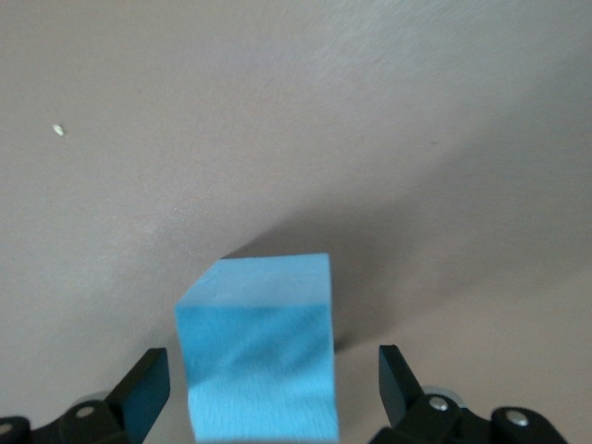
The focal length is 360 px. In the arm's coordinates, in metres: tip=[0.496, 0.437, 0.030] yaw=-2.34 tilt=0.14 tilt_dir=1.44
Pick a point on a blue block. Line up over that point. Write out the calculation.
Blue block: pixel (253, 319)
Spot straight below the gripper: (274, 353)
Error right in the picture ≈ 0.000 m
Error up in the picture ≈ 0.033 m
Picture right, in the arm's axes = (cos(yaw), sin(yaw)) = (cos(-2.34), sin(-2.34)) = (-0.696, -0.718)
Picture up, in the arm's axes = (-sin(yaw), cos(yaw)) = (0.718, -0.696)
Move = error right * picture right + error up * picture up = 0.000 * (-0.696, -0.718) + 0.033 * (0.718, -0.696) = (0.024, -0.023) m
Target = tip + move = (0.496, 0.437) + (0.024, -0.023) = (0.520, 0.414) m
Distance to move = sqrt(0.024^2 + (-0.023)^2) = 0.033 m
Lined up already (within 0.02 m)? 0.033 >= 0.02, so no
